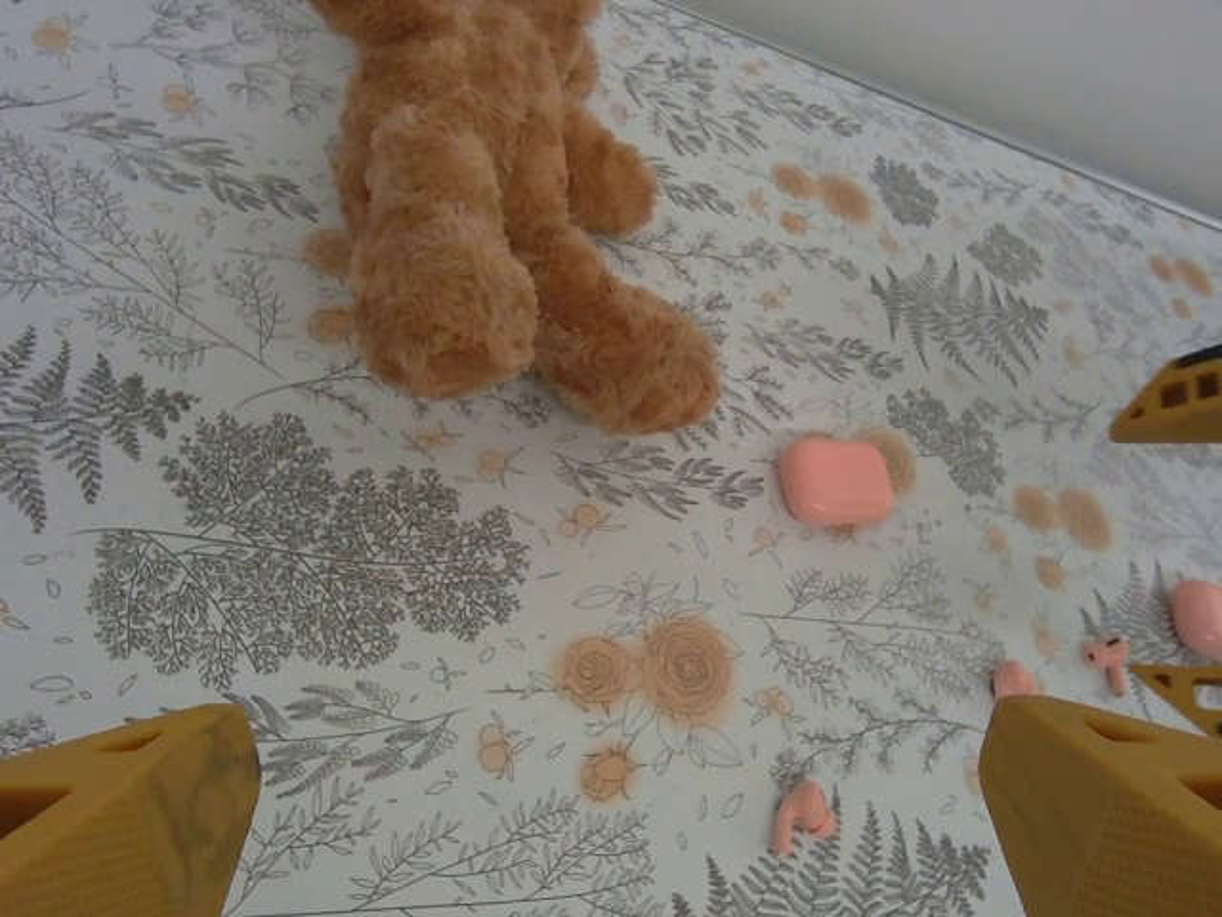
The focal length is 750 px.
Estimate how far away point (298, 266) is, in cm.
33.7
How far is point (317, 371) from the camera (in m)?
0.320
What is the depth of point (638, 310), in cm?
30.7
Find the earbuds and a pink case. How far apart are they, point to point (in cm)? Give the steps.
Earbuds: pixel (810, 797), depth ≈ 30.6 cm
Pink case: pixel (835, 480), depth ≈ 36.9 cm
Offset in the image plane ≈ 13.1 cm
Depth offset = 36.9 − 30.6 = 6.3 cm
Total distance = √(offset in the image plane² + depth offset²) = √(13.1² + 6.3²) = 14.5 cm
